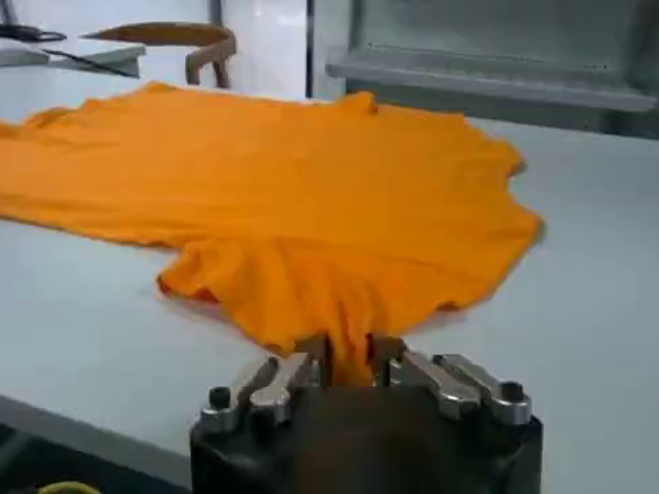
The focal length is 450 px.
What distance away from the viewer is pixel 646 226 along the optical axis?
1.118 feet

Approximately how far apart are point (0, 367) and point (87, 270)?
2.99 inches

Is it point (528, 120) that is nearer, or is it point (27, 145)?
point (27, 145)

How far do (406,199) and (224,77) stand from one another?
1609mm

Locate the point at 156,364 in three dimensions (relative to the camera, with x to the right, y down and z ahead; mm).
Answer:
(-83, 56, 213)

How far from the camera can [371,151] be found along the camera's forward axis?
0.439 meters

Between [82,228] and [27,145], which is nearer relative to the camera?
[82,228]

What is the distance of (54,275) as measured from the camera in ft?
0.868

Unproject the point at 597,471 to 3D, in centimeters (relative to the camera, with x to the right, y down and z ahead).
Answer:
(10.7, 9.0, 17.1)

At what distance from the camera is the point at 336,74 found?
1396 mm

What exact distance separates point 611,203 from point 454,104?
1.353 metres

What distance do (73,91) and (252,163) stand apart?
1.084ft

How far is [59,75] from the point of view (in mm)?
634

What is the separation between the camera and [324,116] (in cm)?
51.8

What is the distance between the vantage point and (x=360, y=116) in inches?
20.57

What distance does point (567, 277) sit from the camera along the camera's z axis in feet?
0.923

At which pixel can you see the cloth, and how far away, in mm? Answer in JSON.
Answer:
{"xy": [267, 188], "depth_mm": 367}

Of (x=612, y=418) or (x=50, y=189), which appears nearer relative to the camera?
(x=612, y=418)
